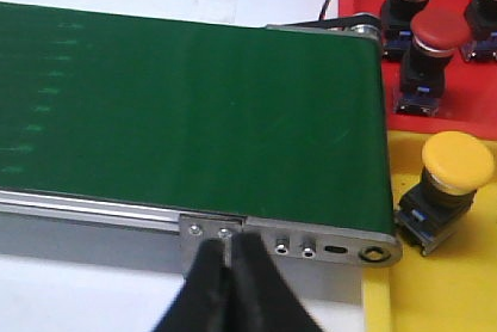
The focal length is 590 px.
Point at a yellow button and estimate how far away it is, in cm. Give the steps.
Position in the image: (455, 157)
Opposite edges: (434, 136), (482, 184)
Span in pixels = √((482 - 434)² + (184 - 136)²) = 68 px
Physical span ≈ 3.5 cm
Depth = focal length × physical span / span in pixels = 590 × 3.5 / 68 = 30.4 cm
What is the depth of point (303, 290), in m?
0.35
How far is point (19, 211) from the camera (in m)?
0.31
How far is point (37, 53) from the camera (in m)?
0.37
